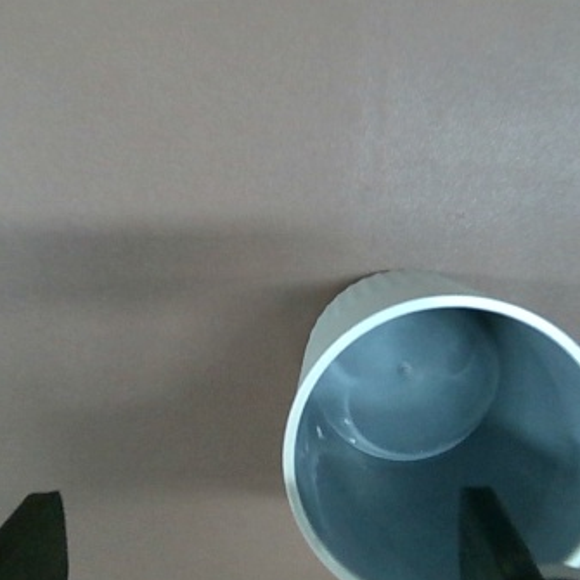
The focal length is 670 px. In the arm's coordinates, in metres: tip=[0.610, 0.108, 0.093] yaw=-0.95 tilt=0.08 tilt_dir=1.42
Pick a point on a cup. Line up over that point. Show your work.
Cup: pixel (438, 386)
Where the gripper would land: (290, 403)
Gap right in the image ≈ 0.055 m
Gap up in the image ≈ 0.008 m
Image right, in the arm's axes = (cos(yaw), sin(yaw)) = (cos(-0.95), sin(-0.95)) = (0.582, -0.813)
Image up, in the arm's axes = (-sin(yaw), cos(yaw)) = (0.813, 0.582)
Move = gap right * image right + gap up * image up = 0.055 * (0.582, -0.813) + 0.008 * (0.813, 0.582) = (0.039, -0.040) m
New position = tip + move = (0.610, 0.108) + (0.039, -0.040) = (0.649, 0.068) m
Distance to move = sqrt(0.039^2 + (-0.040)^2) = 0.056 m
Lined up before the move (within 0.02 m)? 0.056 >= 0.02, so no
